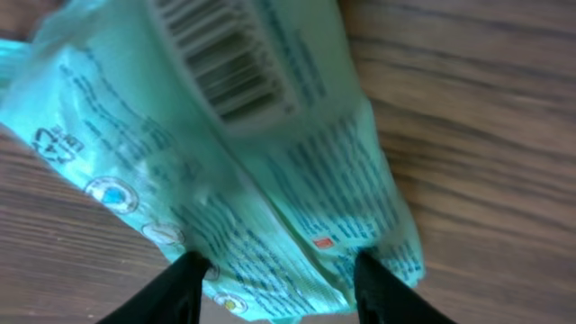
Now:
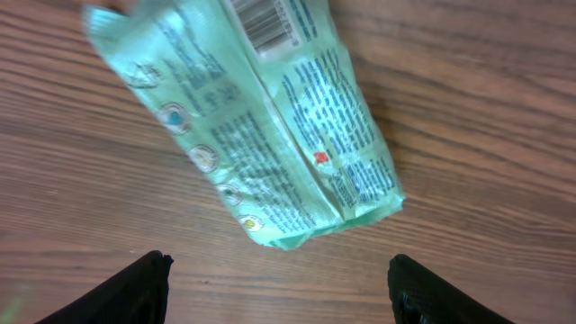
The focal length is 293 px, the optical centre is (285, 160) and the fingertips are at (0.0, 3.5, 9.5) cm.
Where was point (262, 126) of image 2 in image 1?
[240, 209]
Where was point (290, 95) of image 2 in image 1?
[280, 181]
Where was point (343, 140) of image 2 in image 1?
[356, 228]
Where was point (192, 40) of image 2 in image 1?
[115, 94]
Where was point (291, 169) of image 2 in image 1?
[282, 254]
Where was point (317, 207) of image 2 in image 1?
[316, 293]
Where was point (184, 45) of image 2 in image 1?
[103, 100]
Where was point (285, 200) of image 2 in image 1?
[275, 285]
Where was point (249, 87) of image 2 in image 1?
[218, 162]
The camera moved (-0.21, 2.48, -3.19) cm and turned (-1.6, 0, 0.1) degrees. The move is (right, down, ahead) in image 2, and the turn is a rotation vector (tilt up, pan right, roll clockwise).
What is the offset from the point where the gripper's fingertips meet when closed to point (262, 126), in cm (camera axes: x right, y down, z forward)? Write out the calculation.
Match in image 1: (240, 209)
Lens distortion: small
With the camera's turn undone = (240, 209) rotated by (1.6, 0, -0.1) degrees = (240, 201)
Disparity in y = 201 - 126 = 75 px
Pixels from centre = 201 - 160 = 41 px
Depth = (focal length · move down - pixels from centre · move ahead) / disparity = (293 · 2.48 - 41 · (-3.19)) / 75 = (726.64 - (-130.79)) / 75 = 857.43 / 75 = 11.4 cm
Right of the camera = (x - centre x) · depth / focal length = (262 - 285) · 11.4 / 293 = -0.9 cm
Down from the camera = (y - centre y) · depth / focal length = (126 - 160) · 11.4 / 293 = -1.3 cm
From the fingertips = (right, down, depth) - fingertips = (-0.9, -1.3, 11.4) - (0.0, 3.5, 9.5) = (-0.9, -4.8, 1.9) cm
If I closed now, would that point be between the fingertips? no
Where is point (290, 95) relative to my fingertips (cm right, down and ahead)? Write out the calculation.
Match in image 1: (280, 181)
Lens distortion: small
With the camera's turn undone = (280, 181) rotated by (1.6, 0, -0.1) degrees = (280, 173)
Disparity in y = 173 - 95 = 78 px
Pixels from centre = 173 - 160 = 13 px
Depth = (focal length · move down - pixels from centre · move ahead) / disparity = (293 · 2.48 - 13 · (-3.19)) / 78 = (726.64 - (-41.47)) / 78 = 768.11 / 78 = 9.8 cm
Right of the camera = (x - centre x) · depth / focal length = (290 - 285) · 9.8 / 293 = 0.2 cm
Down from the camera = (y - centre y) · depth / focal length = (95 - 160) · 9.8 / 293 = -2.2 cm
From the fingertips = (right, down, depth) - fingertips = (0.2, -2.2, 9.8) - (0.0, 3.5, 9.5) = (0.2, -5.7, 0.3) cm
If I closed now, would that point be between the fingertips? no
